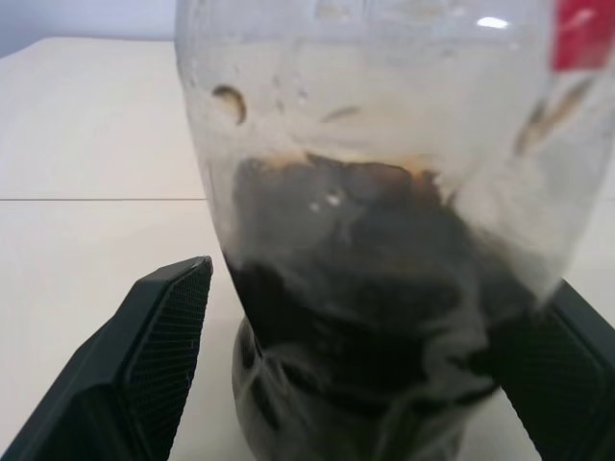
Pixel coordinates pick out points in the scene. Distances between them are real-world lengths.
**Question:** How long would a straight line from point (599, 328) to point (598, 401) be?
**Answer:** ~12 mm

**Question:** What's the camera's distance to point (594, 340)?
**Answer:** ~63 mm

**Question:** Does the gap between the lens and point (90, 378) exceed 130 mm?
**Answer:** no

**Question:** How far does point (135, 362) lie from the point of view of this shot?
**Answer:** ~61 mm

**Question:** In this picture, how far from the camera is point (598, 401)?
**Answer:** ~62 mm

